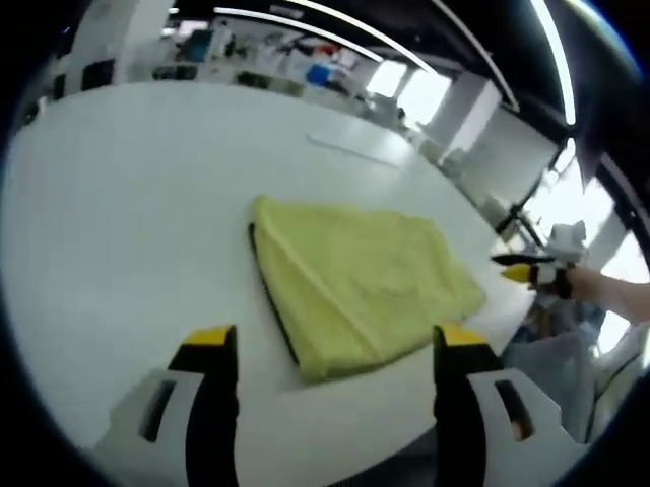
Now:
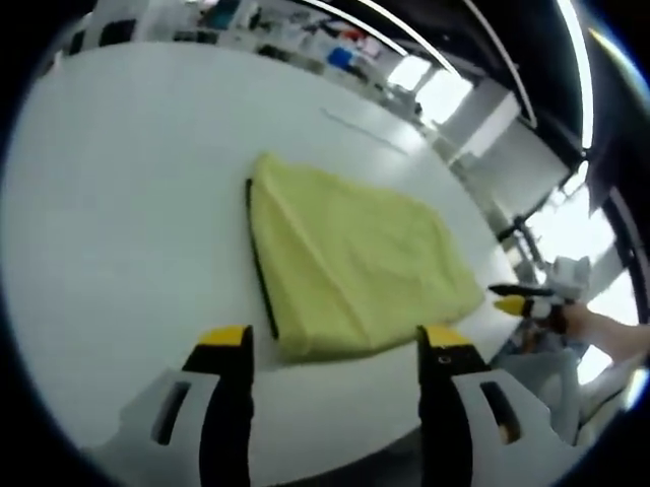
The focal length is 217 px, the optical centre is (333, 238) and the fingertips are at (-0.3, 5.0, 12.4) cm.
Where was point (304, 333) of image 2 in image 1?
[320, 358]
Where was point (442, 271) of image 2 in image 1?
[440, 280]
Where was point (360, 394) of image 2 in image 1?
[374, 403]
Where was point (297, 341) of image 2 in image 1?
[315, 366]
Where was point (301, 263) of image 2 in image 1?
[308, 297]
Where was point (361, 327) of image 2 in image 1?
[369, 345]
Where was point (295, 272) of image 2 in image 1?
[304, 306]
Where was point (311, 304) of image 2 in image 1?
[322, 332]
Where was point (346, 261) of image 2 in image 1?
[349, 287]
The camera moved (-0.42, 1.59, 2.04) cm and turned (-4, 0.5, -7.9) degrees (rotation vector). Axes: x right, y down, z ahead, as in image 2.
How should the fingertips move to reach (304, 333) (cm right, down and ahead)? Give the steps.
In image 1: (320, 358)
Lens distortion: too large to triangulate
Depth ~ 13.4 cm
Right of the camera ~ -1.9 cm
Down from the camera ~ 6.3 cm
From the fingertips = (right, down, depth) - fingertips = (-1.9, 6.3, 13.4) - (-0.3, 5.0, 12.4) = (-1.6, 1.3, 1.0) cm
Is that point where the fingertips would close? maybe
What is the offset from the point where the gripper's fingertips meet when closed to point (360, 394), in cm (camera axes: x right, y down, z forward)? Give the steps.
In image 1: (374, 403)
Lens distortion: too large to triangulate
Depth ~ 13.5 cm
Right of the camera ~ 2.0 cm
Down from the camera ~ 12.1 cm
From the fingertips = (right, down, depth) - fingertips = (2.0, 12.1, 13.5) - (-0.3, 5.0, 12.4) = (2.3, 7.1, 1.1) cm
Is that point where the fingertips would close? no
